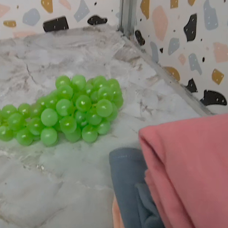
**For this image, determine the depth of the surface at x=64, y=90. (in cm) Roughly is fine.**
27 cm

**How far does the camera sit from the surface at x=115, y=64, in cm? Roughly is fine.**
43 cm

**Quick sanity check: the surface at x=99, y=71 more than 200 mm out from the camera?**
yes

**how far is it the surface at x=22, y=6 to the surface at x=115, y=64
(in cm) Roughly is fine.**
24 cm

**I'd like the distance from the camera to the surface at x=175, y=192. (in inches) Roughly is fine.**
6 in

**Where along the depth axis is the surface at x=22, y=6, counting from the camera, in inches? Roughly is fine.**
19 in

